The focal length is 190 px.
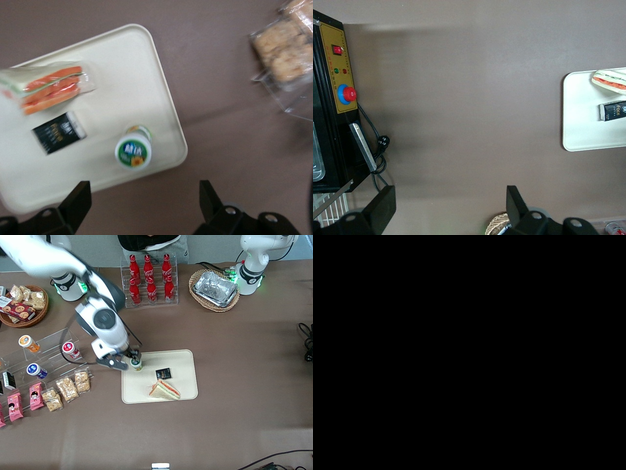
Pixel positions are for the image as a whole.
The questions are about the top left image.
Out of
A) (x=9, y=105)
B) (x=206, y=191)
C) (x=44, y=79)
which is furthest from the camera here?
(x=9, y=105)

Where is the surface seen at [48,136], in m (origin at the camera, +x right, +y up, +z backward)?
(-0.198, -0.034, -0.337)

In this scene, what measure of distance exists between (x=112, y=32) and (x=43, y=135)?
22.2 centimetres

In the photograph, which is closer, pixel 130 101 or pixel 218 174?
pixel 130 101

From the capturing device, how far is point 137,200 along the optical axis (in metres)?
0.388

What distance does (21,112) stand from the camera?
1.163 ft

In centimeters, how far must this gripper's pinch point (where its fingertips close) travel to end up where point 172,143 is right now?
21.2

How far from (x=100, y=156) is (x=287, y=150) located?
369mm

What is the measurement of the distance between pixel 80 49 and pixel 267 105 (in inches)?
14.24

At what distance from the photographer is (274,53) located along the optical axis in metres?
0.297

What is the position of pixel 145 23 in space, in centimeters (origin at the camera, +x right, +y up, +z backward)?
(-2.2, 16.5, -32.9)

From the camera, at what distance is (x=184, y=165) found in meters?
0.375

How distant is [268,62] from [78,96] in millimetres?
334

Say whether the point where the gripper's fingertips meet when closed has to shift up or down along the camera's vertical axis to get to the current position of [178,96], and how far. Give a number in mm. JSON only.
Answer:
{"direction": "up", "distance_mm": 93}

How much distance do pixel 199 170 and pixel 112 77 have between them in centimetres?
24.4

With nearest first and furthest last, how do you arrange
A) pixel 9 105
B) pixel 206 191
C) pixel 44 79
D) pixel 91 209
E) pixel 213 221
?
pixel 213 221
pixel 206 191
pixel 44 79
pixel 9 105
pixel 91 209

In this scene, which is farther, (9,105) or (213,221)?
(9,105)

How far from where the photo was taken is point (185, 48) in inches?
13.24

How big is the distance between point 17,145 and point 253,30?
492mm

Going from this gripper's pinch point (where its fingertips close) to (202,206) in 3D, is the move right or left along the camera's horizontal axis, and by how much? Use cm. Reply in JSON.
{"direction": "right", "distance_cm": 4.0}

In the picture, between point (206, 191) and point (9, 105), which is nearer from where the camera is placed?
point (206, 191)

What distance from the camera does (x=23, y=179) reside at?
37.9 centimetres

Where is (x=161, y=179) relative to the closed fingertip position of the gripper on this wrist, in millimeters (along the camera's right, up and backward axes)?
(16, -71, -225)

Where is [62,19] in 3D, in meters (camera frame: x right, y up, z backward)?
(-0.169, 0.173, -0.328)

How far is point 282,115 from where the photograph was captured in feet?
1.171

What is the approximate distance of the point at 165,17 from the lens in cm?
32.7

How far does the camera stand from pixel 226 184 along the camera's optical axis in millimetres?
382
